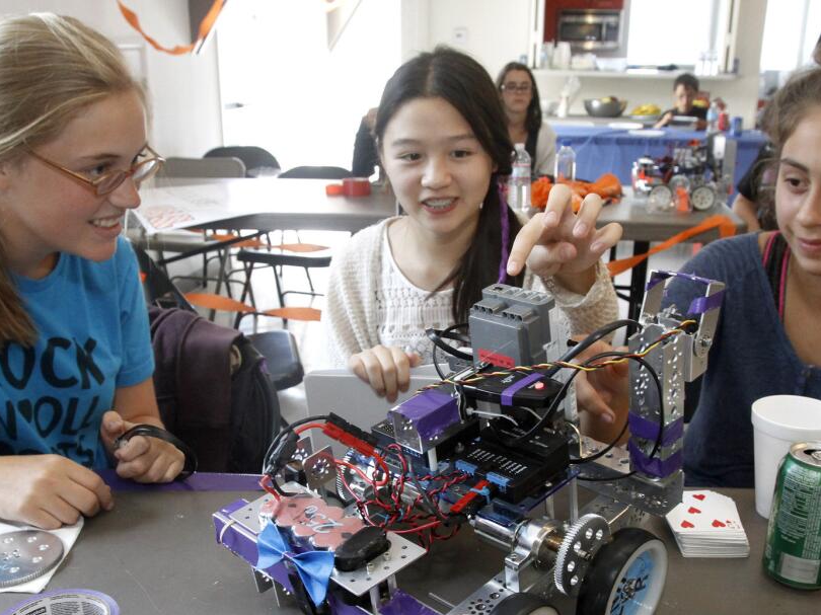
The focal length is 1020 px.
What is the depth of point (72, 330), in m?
1.072
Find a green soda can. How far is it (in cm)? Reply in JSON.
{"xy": [809, 514], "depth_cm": 78.0}
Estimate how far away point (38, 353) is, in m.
1.032
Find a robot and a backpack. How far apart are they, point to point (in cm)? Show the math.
Robot: pixel (487, 489), depth ≈ 72.3 cm
Backpack: pixel (213, 390), depth ≈ 125.9 cm
Gap in the image plane ≈ 31.6 cm
Depth gap = 125.9 - 72.3 = 53.6 cm
Total distance = √(gap in the image plane² + depth gap²) = √(31.6² + 53.6²) = 62.2 cm
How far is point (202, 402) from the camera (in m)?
1.262
